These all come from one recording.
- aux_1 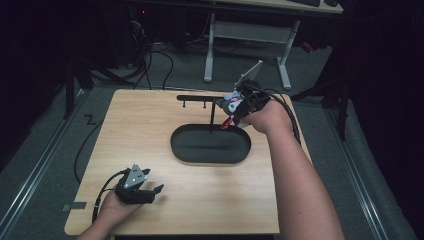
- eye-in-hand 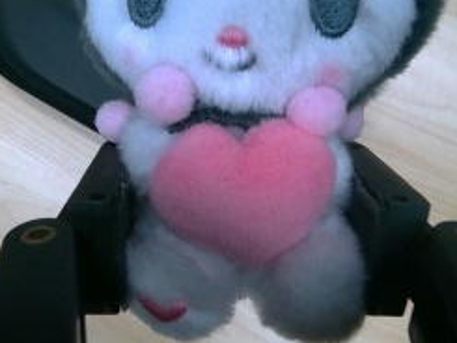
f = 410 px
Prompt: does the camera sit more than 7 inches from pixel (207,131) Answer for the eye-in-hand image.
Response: no

